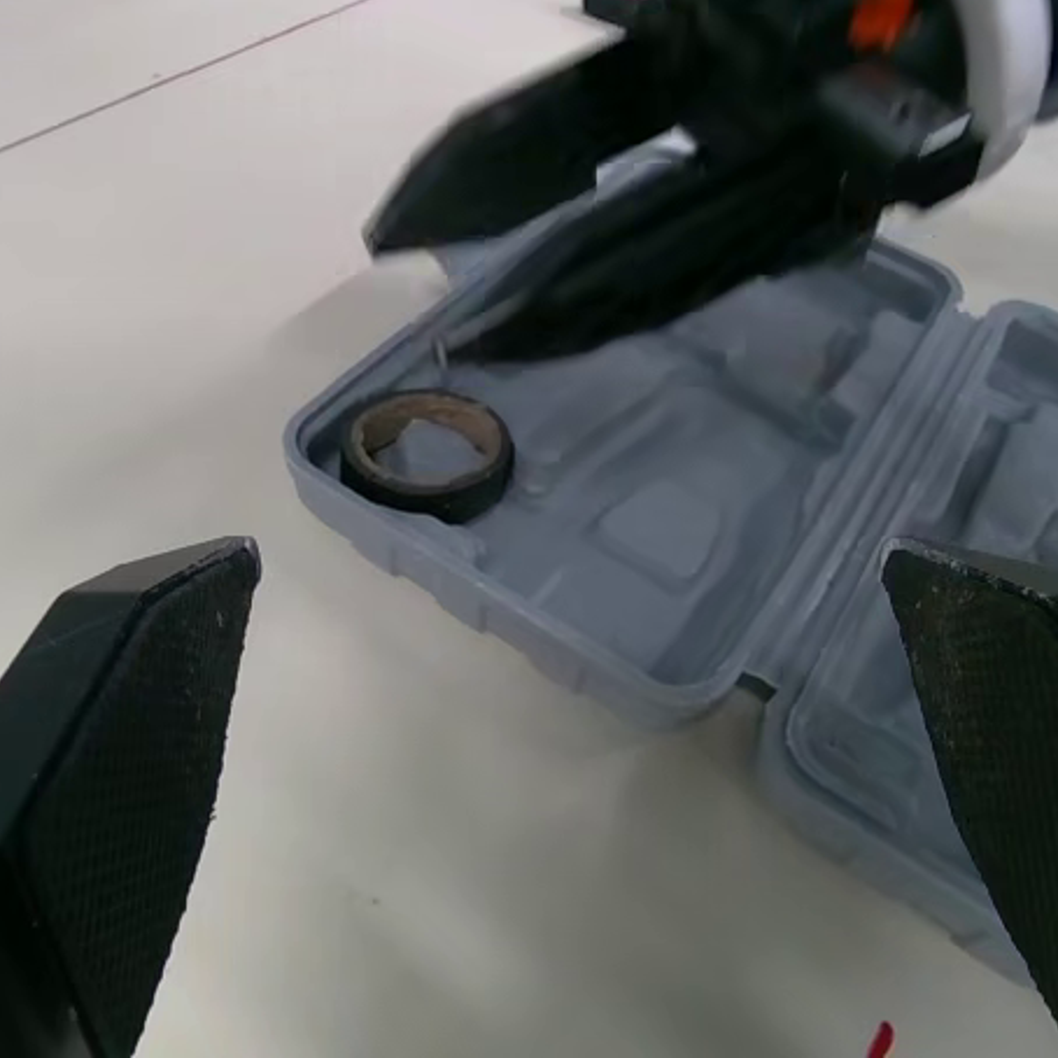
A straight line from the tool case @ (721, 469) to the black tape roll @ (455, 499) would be 7.5 centimetres long.
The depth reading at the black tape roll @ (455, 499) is 22.1 centimetres.
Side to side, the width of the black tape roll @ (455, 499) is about 4.2 centimetres.
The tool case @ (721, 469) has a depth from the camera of 24.5 centimetres.
